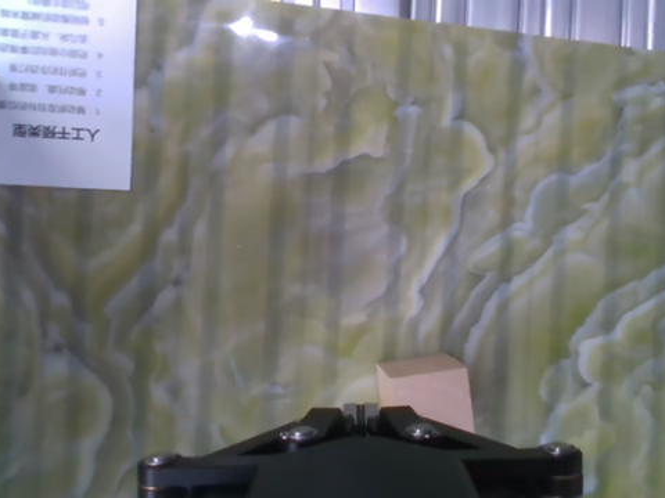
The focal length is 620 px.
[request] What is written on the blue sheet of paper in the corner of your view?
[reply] The sheet is white rather than blue, and it has upside-down Chinese text printed on it.
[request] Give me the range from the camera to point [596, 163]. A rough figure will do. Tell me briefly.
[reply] In camera coordinates, point [596, 163] has a depth of 17 inches.
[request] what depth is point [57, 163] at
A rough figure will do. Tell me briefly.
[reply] From the lens, point [57, 163] is about 16 inches away.
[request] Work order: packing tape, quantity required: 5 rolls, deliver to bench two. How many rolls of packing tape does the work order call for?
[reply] It calls for 5 rolls of packing tape.
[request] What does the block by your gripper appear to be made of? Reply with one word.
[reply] Wood
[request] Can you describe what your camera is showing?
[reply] My black gripper is at the bottom of the view near a plain, light tan block on a green and white marble-patterned surface, with a sheet of printed paper at the upper left and ridged metallic-looking material along the top.
